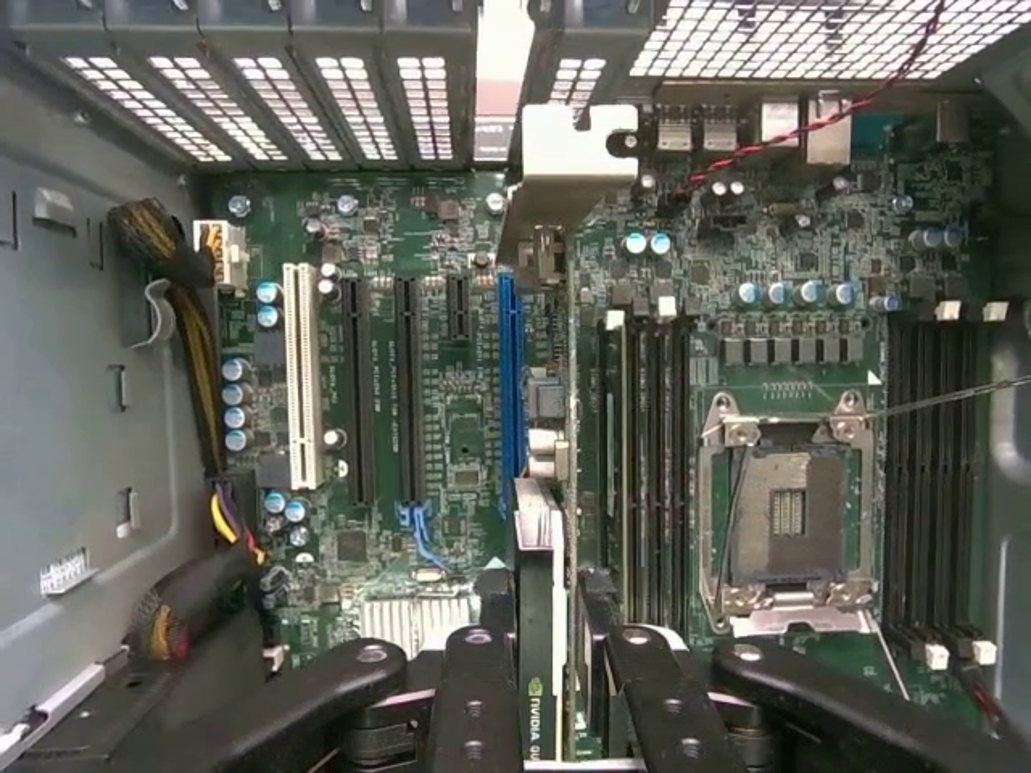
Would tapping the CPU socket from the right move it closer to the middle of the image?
yes
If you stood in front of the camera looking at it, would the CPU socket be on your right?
no
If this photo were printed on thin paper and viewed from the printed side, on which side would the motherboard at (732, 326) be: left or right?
right
